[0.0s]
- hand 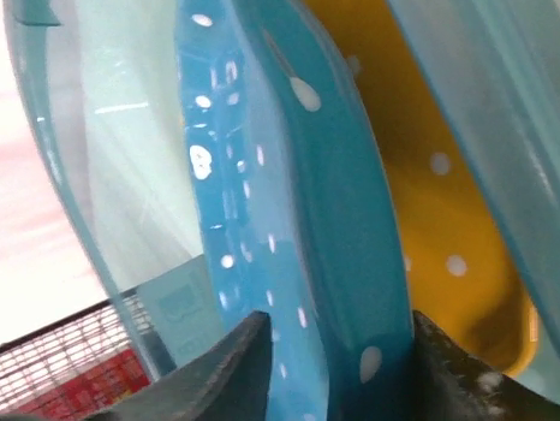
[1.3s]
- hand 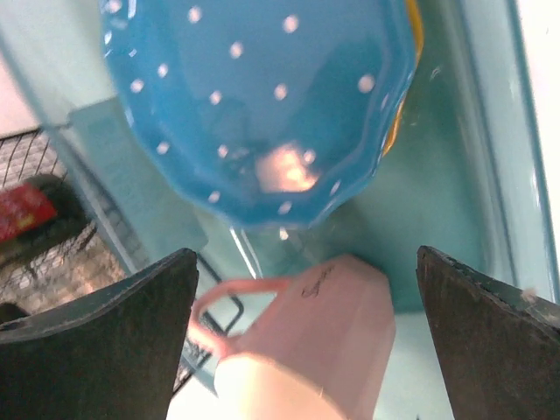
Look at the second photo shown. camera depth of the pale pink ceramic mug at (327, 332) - 193 mm.
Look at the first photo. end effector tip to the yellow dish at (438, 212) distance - 56 mm.
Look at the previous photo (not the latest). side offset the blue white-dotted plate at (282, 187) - Left 12 mm.
